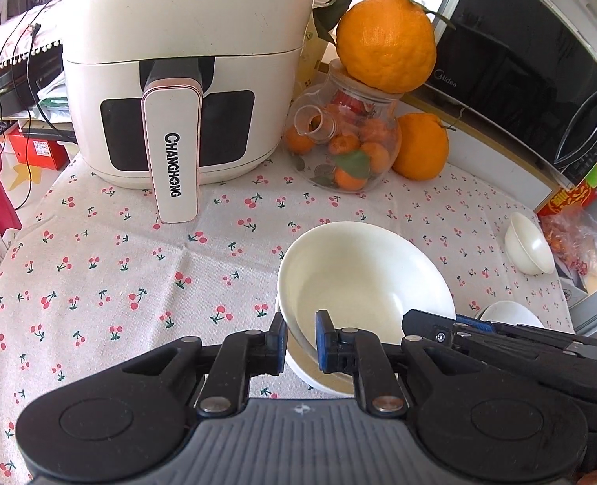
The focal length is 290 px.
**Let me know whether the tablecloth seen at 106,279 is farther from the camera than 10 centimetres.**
Yep.

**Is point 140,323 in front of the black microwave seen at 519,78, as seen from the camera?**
Yep.

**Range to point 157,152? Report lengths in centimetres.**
16.4

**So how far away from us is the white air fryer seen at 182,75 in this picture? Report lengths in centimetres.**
14.4

